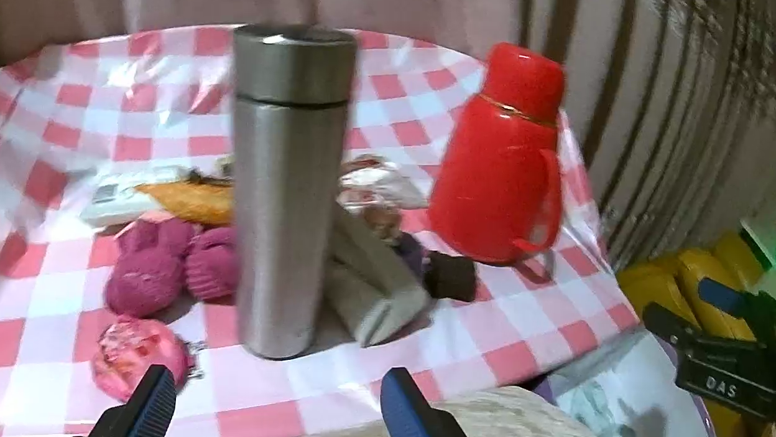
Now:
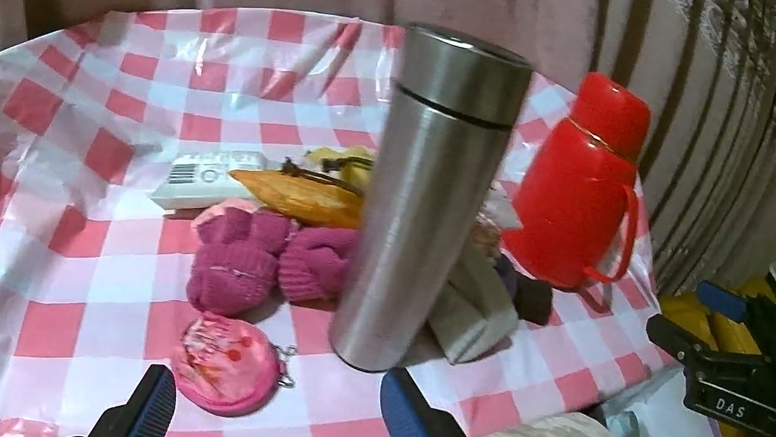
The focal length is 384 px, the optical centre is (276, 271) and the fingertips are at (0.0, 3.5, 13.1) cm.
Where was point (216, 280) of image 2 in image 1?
[126, 285]
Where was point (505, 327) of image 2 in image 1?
[413, 305]
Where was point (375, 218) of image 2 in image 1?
[244, 213]
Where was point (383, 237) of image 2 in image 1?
[253, 230]
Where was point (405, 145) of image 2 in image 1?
[247, 141]
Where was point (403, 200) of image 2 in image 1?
[261, 193]
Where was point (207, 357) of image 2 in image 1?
[119, 354]
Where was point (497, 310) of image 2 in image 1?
[400, 289]
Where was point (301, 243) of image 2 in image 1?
[200, 244]
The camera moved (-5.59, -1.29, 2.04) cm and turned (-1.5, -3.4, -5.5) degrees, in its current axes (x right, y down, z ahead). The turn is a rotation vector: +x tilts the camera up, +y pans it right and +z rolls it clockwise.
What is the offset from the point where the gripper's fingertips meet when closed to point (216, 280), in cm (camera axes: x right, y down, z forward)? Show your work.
Same point in image 1: (126, 285)
Lens distortion: too large to triangulate
Estimated depth ~ 26.4 cm
Right of the camera = (x - centre x) * depth / focal length = (216 - 276) * 26.4 / 384 = -4.1 cm
Down from the camera = (y - centre y) * depth / focal length = (280 - 271) * 26.4 / 384 = 0.6 cm
Offset = (right, down, depth) - fingertips = (-4.1, 0.6, 26.4) - (0.0, 3.5, 13.1) = (-4.1, -2.9, 13.3) cm
Between the fingers? no
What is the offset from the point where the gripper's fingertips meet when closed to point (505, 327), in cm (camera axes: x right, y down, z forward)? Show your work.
Same point in image 1: (413, 305)
Lens distortion: too large to triangulate
Estimated depth ~ 25.1 cm
Right of the camera ~ 17.3 cm
Down from the camera ~ 4.2 cm
Offset = (right, down, depth) - fingertips = (17.3, 4.2, 25.1) - (0.0, 3.5, 13.1) = (17.3, 0.7, 12.0) cm
Between the fingers? no
